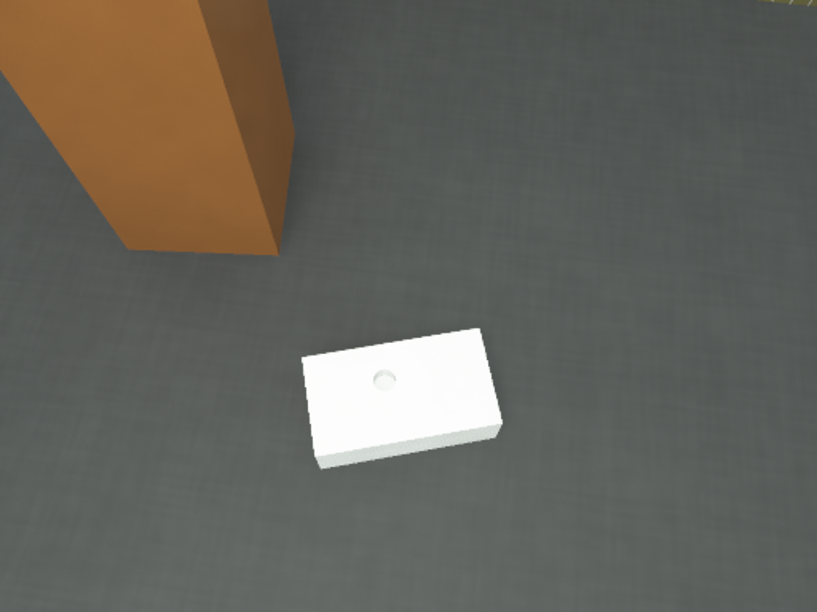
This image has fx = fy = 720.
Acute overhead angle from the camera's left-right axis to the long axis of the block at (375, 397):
10°
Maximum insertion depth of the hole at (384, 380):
0.4 inches
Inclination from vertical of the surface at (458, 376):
90°
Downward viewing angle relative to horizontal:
66°
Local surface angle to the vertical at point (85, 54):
0°
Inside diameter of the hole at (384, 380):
0.5 inches
